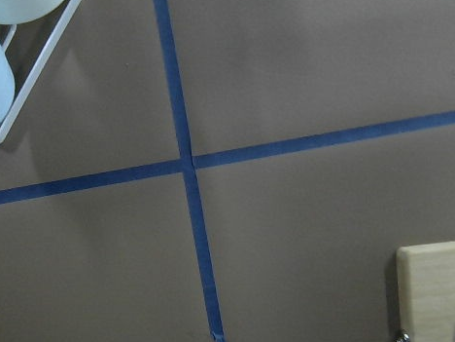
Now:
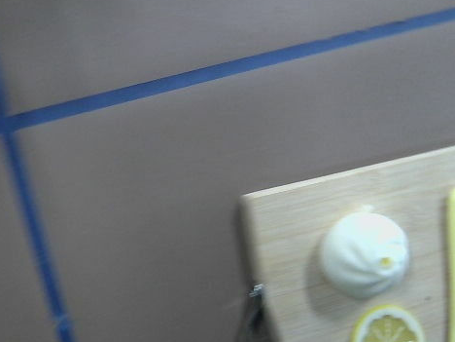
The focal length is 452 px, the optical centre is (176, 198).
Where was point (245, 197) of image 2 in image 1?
[403, 251]
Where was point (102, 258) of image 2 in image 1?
[260, 290]
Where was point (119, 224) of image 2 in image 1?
[278, 261]
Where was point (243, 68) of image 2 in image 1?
[413, 126]
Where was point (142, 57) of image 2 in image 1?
[317, 111]
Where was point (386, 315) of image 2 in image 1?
out of view
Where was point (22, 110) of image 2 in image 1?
[205, 152]
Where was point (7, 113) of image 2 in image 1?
[191, 154]
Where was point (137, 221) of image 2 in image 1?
[295, 261]
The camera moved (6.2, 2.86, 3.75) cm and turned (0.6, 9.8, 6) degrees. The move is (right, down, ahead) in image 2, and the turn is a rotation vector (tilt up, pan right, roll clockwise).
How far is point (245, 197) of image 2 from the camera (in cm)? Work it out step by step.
Match in image 1: (403, 251)
Lens distortion: small
Without the rotation = (403, 251) rotated by (-0.6, -9.8, -6) degrees = (317, 234)
Shift in x = 317 − 245 = 72 px
Pixels from centre = 317 − 176 = 141 px
Depth = (focal length × move right − pixels from centre × move ahead) / shift = (452 × 6.2 − 141 × 3.75) / 72 = (2802.4 − 528.75) / 72 = 2273.65 / 72 = 31.6 cm
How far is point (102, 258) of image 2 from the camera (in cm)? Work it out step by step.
Match in image 1: (260, 290)
Lens distortion: small
Without the rotation = (260, 290) rotated by (-0.6, -9.8, -6) degrees = (191, 288)
Shift in x = 191 − 102 = 89 px
Pixels from centre = 191 − 176 = 15 px
Depth = (focal length × move right − pixels from centre × move ahead) / shift = (452 × 6.2 − 15 × 3.75) / 89 = (2802.4 − 56.25) / 89 = 2746.15 / 89 = 30.9 cm
